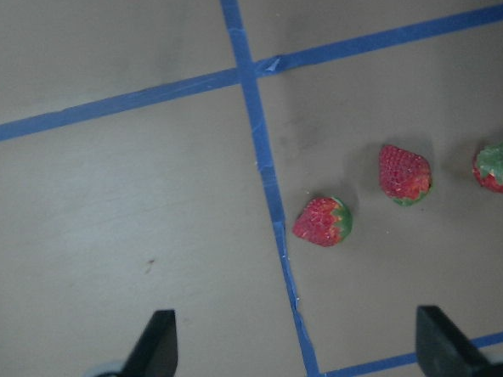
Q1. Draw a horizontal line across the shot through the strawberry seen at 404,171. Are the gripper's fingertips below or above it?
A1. The gripper's fingertips appear below the strawberry seen at 404,171 in the shot.

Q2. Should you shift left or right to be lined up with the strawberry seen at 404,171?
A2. Right, no doubt.

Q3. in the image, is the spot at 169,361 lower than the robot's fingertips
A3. Yes.

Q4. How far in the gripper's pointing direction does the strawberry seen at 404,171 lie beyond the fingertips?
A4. Approximately 83 mm.

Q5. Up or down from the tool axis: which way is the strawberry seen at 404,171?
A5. It's up.

